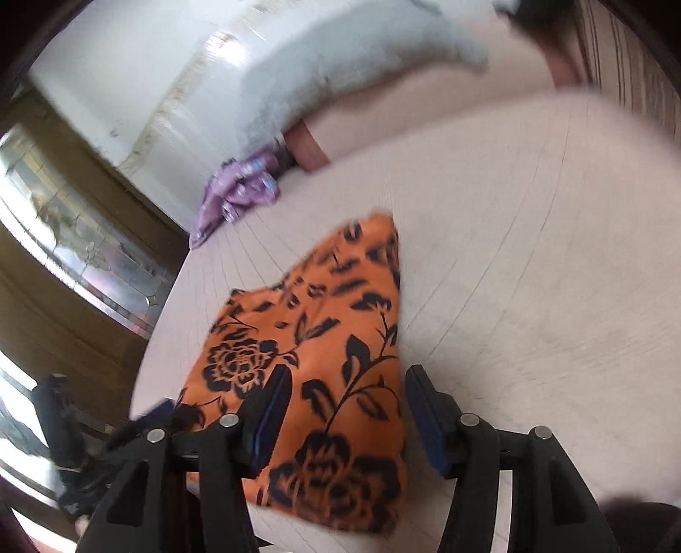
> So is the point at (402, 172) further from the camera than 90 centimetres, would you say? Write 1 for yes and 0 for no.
0
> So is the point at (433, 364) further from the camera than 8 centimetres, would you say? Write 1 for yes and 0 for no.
1
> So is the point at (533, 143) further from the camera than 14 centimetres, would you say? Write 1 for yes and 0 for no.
1
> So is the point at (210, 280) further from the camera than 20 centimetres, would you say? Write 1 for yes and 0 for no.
1
